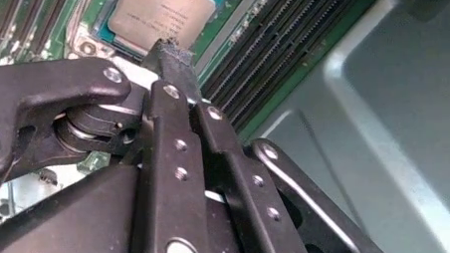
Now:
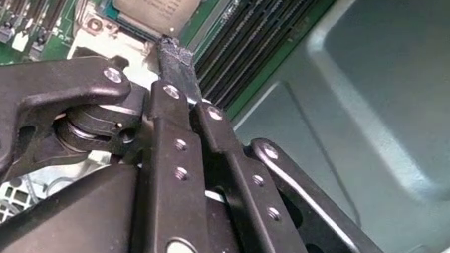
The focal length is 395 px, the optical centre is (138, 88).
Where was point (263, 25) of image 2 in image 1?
[275, 48]
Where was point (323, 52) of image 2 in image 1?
[341, 77]
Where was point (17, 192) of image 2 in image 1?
hidden
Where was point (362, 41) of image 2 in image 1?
[389, 70]
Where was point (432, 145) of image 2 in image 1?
out of view
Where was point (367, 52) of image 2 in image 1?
[396, 84]
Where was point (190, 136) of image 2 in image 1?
on the gripper
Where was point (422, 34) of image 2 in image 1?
out of view
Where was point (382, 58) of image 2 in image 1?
[415, 93]
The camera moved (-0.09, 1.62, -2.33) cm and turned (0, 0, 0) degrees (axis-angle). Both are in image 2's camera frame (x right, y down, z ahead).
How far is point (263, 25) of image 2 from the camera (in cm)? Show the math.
Same point in image 1: (275, 48)
Lens distortion: small
Without the rotation = (275, 48) rotated by (0, 0, 0) degrees = (275, 48)
Shift in y = 48 - 25 = 23 px
Pixels from centre = 48 - 88 = -40 px
Depth = (focal length · move down - pixels from centre · move ahead) / shift = (395 · 1.62 - (-40) · (-2.33)) / 23 = (639.9 - 93.2) / 23 = 546.7 / 23 = 23.8 cm
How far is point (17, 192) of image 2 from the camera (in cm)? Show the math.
Same point in image 1: hidden, so can't triangulate
Depth by eye ≈ 30.5 cm
